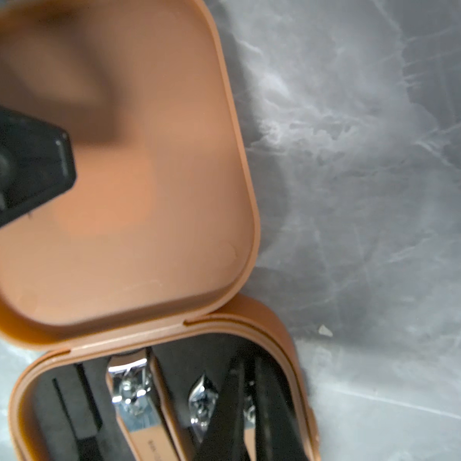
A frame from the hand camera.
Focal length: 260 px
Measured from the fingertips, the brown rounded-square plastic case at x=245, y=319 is 2 centimeters away.
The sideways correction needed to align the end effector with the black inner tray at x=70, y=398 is 7 centimeters left.
